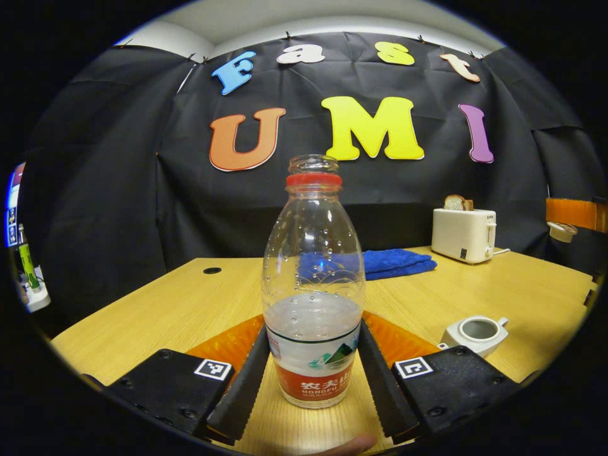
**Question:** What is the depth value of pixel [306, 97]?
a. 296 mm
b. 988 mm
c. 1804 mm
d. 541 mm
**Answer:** d

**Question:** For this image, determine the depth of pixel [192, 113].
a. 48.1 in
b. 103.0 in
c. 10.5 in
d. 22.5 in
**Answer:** d

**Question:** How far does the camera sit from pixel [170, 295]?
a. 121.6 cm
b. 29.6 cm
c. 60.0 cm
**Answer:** b

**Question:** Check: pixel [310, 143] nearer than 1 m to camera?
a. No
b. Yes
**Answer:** b

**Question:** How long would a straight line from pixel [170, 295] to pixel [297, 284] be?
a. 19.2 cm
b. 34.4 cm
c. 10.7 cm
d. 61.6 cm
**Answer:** b

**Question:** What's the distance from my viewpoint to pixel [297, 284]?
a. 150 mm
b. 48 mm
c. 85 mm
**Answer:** c

